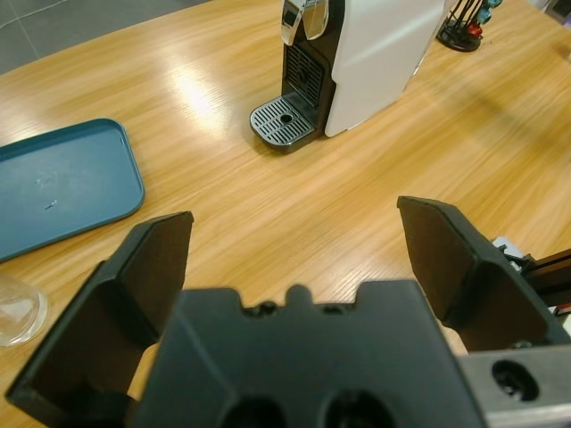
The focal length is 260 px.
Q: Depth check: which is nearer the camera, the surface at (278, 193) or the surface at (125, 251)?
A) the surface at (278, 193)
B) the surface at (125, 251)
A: B
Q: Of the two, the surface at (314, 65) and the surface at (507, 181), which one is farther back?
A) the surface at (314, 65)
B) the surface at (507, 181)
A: B
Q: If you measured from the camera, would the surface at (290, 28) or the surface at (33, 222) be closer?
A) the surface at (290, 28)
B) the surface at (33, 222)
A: A
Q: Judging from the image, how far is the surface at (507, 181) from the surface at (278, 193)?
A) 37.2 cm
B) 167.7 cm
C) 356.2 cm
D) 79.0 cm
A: A
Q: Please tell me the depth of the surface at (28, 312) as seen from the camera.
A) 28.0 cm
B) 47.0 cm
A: A
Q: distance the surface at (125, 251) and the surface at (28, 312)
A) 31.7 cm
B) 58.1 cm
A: A
